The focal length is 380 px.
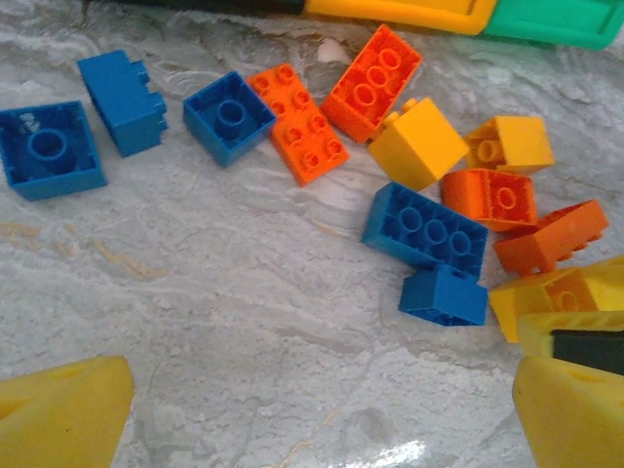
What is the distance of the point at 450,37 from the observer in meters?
0.271

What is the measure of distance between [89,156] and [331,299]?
127 millimetres

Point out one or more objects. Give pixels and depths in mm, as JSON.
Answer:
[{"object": "small blue brick", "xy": [444, 295], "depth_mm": 184}]

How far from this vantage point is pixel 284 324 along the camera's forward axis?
0.613 ft

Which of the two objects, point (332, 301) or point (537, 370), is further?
point (332, 301)

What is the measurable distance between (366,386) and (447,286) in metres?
0.065

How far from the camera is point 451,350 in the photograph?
0.704ft

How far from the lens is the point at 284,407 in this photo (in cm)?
17.8

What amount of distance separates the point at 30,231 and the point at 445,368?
0.696 feet

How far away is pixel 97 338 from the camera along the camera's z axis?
16.0cm

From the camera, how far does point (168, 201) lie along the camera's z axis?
0.182m

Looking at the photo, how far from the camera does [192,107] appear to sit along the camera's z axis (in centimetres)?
17.7

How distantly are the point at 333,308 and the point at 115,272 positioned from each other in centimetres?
10.4

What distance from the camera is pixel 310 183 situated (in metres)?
0.209

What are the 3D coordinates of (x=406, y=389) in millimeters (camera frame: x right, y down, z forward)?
(47, 81, 200)

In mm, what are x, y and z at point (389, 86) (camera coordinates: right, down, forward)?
(42, -86, 221)

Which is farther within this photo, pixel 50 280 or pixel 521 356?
pixel 521 356

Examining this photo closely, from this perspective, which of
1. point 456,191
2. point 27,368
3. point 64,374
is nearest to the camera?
point 64,374
